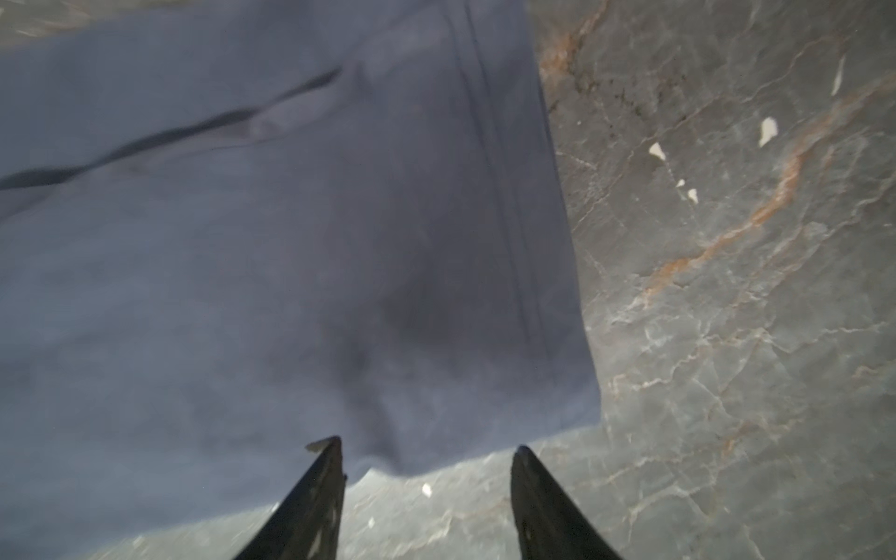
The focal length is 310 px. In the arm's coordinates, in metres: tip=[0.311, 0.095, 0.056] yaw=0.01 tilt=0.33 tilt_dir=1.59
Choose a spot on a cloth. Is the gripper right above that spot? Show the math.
Cloth: at (287, 263)
Where the gripper would land: (426, 380)
Gap right in the image ~ -0.058 m
Gap up in the image ~ 0.052 m
Image right, in the arm's axes = (cos(yaw), sin(yaw)) = (cos(0.01), sin(0.01)) = (1.000, 0.010)
Image up, in the arm's axes = (-sin(yaw), cos(yaw)) = (-0.010, 1.000)
Move = gap right * image right + gap up * image up = -0.058 * (1.000, 0.010) + 0.052 * (-0.010, 1.000) = (-0.059, 0.051) m
Goal = tip + move = (0.311, 0.095) + (-0.059, 0.051) = (0.252, 0.146) m
Length of the move = sqrt((-0.059)**2 + 0.051**2) = 0.078 m
Lined up (within 0.02 m)? 0.078 >= 0.02, so no
